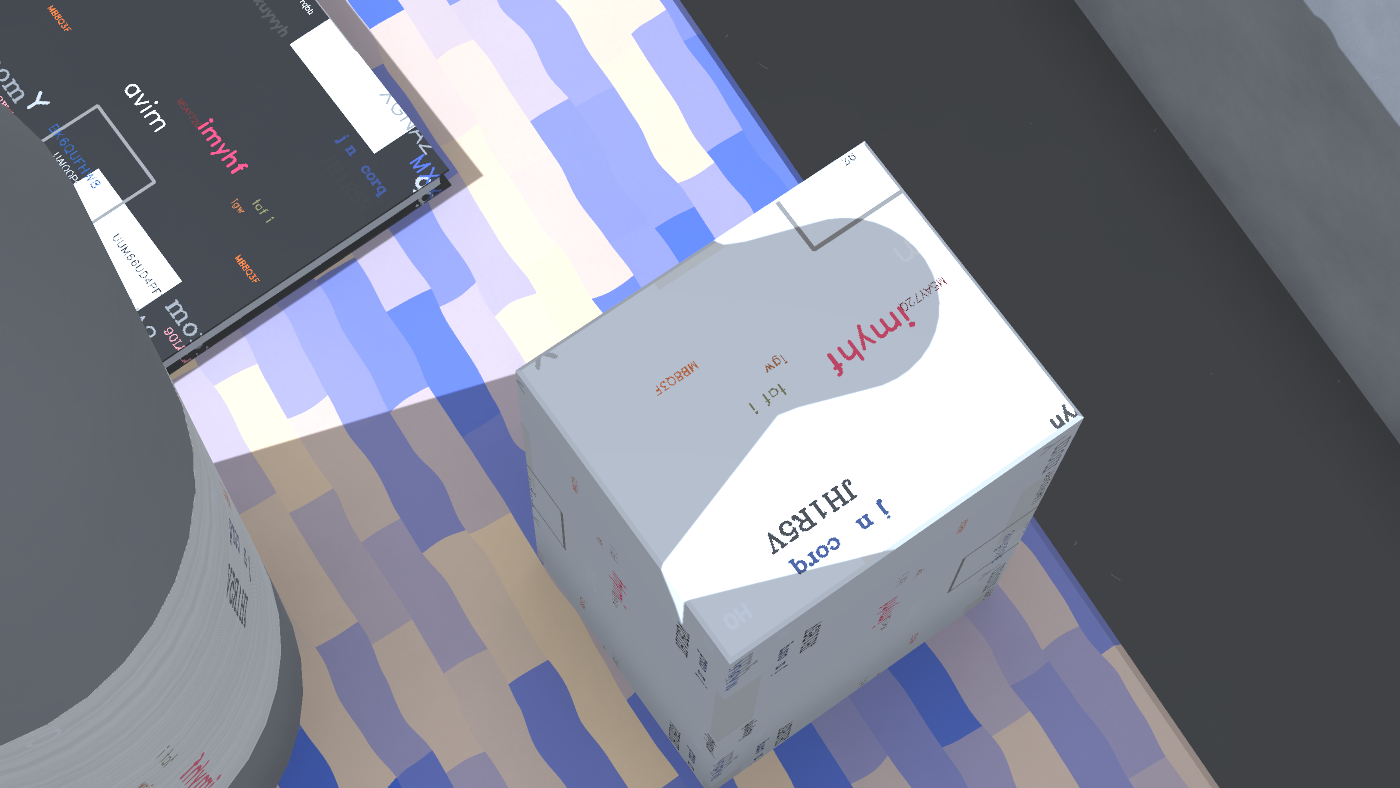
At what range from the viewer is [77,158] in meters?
0.616

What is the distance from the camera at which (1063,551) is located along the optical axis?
4.065 feet

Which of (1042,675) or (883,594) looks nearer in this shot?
(883,594)

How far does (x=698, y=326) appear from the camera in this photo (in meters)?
0.480

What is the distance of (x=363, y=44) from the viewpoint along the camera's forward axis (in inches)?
25.09

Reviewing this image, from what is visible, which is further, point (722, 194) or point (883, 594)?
point (722, 194)

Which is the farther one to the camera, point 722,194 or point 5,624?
point 722,194

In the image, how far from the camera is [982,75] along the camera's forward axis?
1314 millimetres

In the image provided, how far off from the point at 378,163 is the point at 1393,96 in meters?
0.595

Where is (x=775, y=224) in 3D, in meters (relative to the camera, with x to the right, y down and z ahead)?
(0.014, -0.031, 0.487)

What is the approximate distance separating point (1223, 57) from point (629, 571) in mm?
778

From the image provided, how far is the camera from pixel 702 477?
0.471 metres

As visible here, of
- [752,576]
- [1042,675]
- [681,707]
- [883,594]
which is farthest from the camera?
[1042,675]

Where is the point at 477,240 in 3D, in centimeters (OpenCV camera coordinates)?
(-5.1, -3.5, 62.2)

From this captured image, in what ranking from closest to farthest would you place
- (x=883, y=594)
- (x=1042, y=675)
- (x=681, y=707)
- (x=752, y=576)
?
(x=752, y=576) < (x=883, y=594) < (x=681, y=707) < (x=1042, y=675)

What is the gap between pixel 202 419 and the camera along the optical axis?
607 millimetres

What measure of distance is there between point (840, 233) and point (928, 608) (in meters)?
0.102

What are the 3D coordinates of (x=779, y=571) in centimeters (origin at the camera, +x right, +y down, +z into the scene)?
(1.4, 3.1, 46.6)

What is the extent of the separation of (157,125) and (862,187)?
0.203 meters

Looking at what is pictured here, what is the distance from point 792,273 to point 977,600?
0.441 feet

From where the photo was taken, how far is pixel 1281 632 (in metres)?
1.229

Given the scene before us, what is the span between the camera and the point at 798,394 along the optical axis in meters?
0.477

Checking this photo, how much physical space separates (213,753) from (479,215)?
16.1 centimetres
